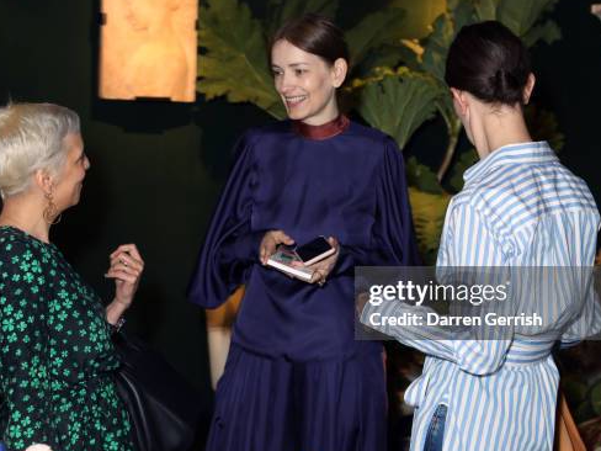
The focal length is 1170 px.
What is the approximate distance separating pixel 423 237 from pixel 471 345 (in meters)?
2.67

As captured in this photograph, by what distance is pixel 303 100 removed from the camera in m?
3.34

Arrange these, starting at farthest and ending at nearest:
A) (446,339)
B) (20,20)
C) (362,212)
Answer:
(20,20)
(362,212)
(446,339)

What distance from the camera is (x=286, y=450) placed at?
135 inches

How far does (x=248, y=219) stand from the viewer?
349cm

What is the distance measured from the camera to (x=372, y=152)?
3.43 metres

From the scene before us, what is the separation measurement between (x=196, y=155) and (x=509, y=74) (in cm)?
282

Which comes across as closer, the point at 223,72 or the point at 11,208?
the point at 11,208

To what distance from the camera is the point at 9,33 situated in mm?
4355

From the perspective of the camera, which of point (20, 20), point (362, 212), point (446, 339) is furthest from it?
point (20, 20)

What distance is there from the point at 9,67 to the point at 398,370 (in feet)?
6.74

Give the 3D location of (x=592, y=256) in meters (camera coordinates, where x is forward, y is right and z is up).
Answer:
(2.43, 0.60, -0.06)

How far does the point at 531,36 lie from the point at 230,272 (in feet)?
7.15

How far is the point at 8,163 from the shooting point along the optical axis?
2508mm

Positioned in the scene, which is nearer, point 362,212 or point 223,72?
point 362,212

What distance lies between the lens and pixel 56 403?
2.51 m

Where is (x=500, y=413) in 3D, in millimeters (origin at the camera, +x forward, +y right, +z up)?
(2390, 406, -381)

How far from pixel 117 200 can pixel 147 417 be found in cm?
221

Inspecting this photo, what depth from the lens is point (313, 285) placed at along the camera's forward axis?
3351 millimetres

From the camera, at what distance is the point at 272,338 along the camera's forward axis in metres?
3.38

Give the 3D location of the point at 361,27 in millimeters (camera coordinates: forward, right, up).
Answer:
(5030, 261, 847)

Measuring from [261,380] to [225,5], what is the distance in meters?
1.88

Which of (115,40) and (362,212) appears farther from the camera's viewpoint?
(115,40)
